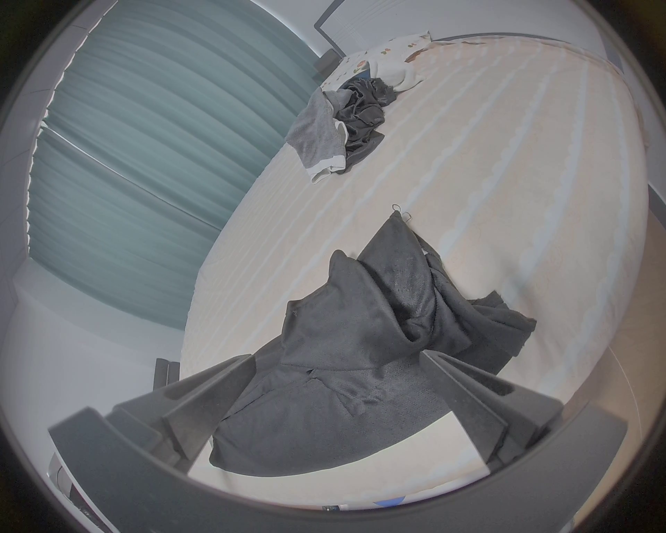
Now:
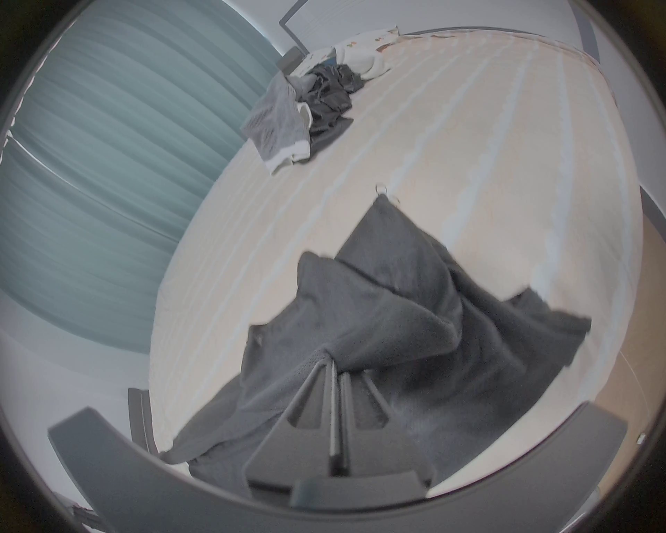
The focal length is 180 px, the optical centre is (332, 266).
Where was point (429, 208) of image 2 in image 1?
[433, 224]
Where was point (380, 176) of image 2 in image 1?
[400, 194]
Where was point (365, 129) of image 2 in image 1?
[393, 147]
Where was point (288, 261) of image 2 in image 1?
[323, 255]
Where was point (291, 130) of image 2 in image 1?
[329, 144]
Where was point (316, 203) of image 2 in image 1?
[348, 211]
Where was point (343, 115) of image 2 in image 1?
[376, 129]
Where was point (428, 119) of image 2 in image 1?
[446, 142]
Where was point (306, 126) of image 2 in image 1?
[343, 142]
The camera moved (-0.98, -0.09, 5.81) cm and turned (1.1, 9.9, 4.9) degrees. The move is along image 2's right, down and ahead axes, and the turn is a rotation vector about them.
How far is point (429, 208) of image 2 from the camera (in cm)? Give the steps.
In image 1: (433, 224)
Lens distortion: too large to triangulate
Depth by eye ≈ 14.1 cm
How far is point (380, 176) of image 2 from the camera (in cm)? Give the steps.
In image 1: (400, 194)
Lens distortion: too large to triangulate
Depth by eye ≈ 18.5 cm
